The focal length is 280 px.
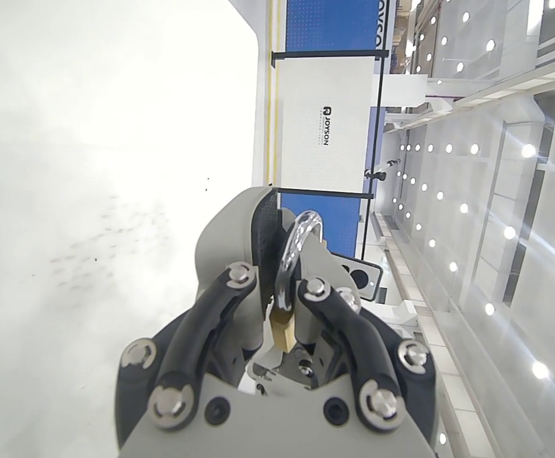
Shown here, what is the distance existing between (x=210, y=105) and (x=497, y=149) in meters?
9.101

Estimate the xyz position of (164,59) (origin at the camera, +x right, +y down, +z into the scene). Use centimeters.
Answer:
(-12.1, -18.1, 28.6)

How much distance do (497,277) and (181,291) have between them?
9020 mm

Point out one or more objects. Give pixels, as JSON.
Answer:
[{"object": "silver shackle", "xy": [298, 243]}]

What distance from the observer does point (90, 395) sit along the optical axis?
260 millimetres

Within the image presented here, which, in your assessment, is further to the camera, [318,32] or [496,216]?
[496,216]

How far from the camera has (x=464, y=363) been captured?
7527 millimetres

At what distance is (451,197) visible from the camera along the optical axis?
8.000 meters

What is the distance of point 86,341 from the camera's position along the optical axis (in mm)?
246

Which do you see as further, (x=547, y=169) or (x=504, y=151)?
(x=504, y=151)

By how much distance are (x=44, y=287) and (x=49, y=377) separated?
7.6 cm

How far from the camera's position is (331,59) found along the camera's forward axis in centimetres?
263.9

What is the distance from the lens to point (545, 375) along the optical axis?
5.829m

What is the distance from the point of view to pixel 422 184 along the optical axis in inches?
346.29

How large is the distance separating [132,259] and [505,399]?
9602 mm

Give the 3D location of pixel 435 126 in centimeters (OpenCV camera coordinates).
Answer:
(486.7, -314.8, 830.4)

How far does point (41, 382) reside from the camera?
208 mm

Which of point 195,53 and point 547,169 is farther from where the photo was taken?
point 547,169
